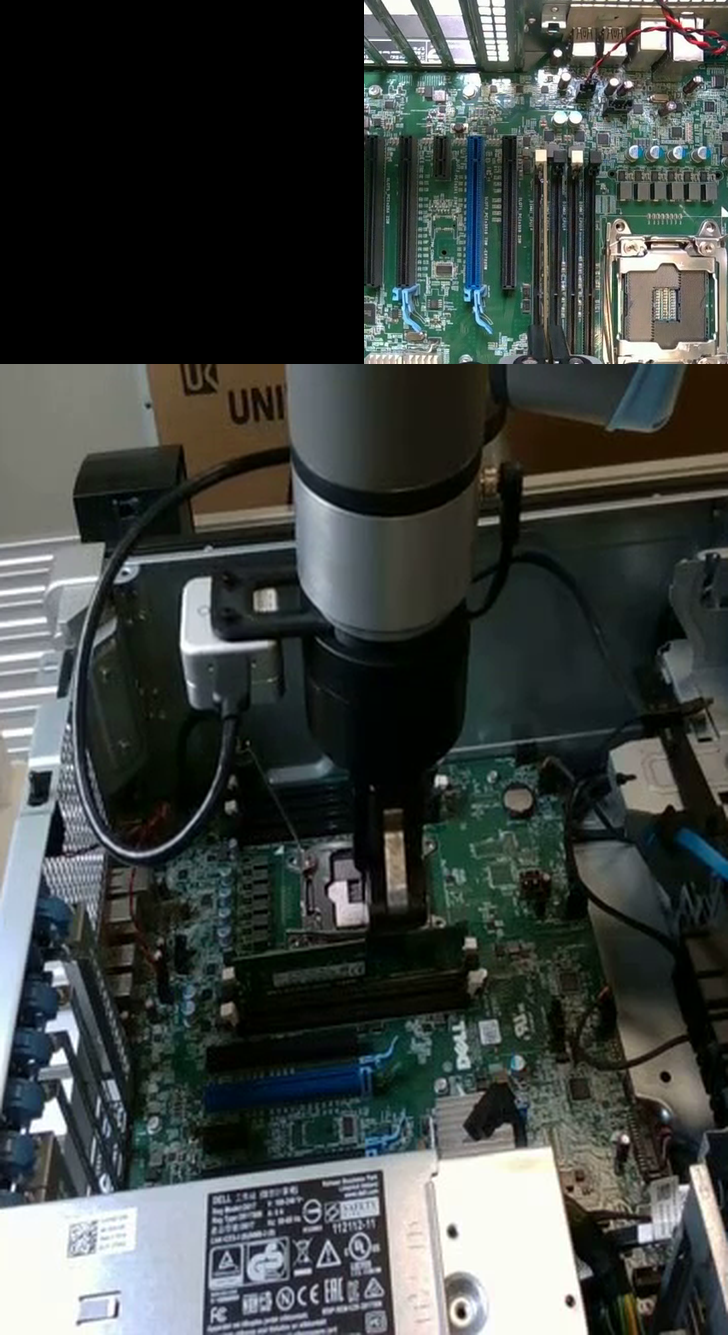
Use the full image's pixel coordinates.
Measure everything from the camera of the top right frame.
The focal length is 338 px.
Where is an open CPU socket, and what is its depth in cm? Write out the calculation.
Position in the image: (667, 294)
Edges: (604, 304), (727, 304)
Span in the image = 727 - 604 = 123 px
Real span ≈ 7.6 cm
Distance from the camera = focal length × real span / span in the image = 338 × 7.6 / 123 = 20.9 cm
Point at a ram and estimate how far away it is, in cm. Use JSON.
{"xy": [545, 255], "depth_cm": 19.8}
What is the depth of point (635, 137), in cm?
20.9
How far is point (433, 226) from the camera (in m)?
0.207
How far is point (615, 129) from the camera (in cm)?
20.9
